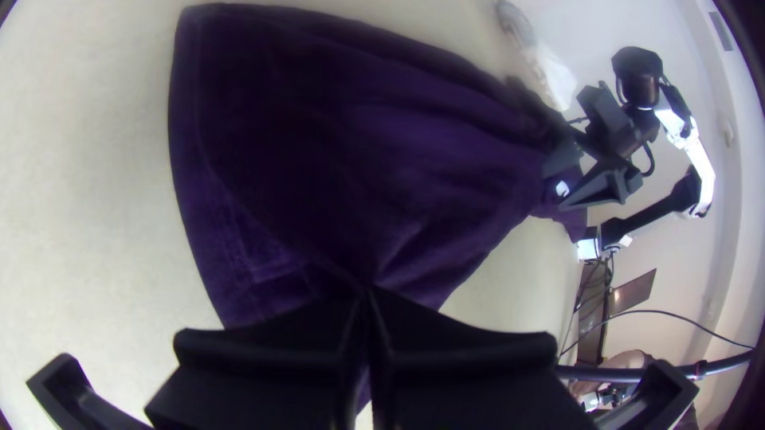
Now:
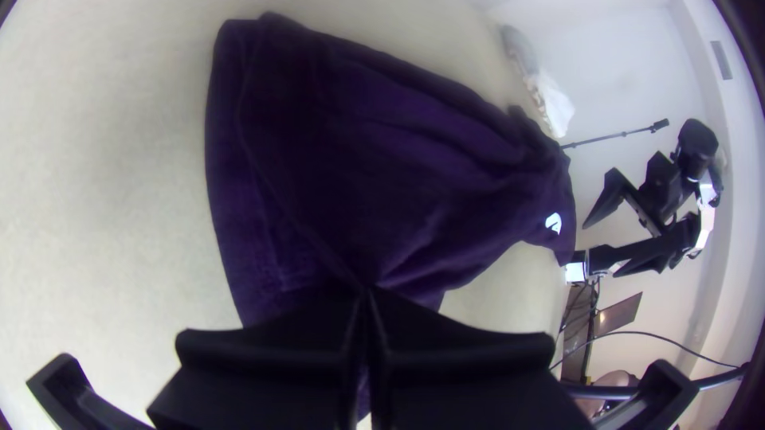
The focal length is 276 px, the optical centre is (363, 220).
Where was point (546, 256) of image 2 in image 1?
[556, 231]
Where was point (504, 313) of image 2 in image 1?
[514, 295]
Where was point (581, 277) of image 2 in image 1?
[593, 254]
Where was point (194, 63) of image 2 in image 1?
[157, 53]
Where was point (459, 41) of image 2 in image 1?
[449, 13]
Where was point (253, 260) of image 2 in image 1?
[221, 249]
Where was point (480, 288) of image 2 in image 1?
[486, 269]
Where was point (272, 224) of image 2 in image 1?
[239, 208]
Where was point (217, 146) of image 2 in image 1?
[179, 131]
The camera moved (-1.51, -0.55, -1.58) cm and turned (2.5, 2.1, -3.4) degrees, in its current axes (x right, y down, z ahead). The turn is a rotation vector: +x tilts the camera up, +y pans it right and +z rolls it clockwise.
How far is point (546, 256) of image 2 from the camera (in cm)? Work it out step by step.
Same point in image 1: (556, 231)
Lens distortion: too large to triangulate
Estimated depth ≈ 42.3 cm
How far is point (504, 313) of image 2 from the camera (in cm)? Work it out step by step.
Same point in image 1: (514, 295)
Lens distortion: too large to triangulate
Estimated depth ≈ 28.1 cm
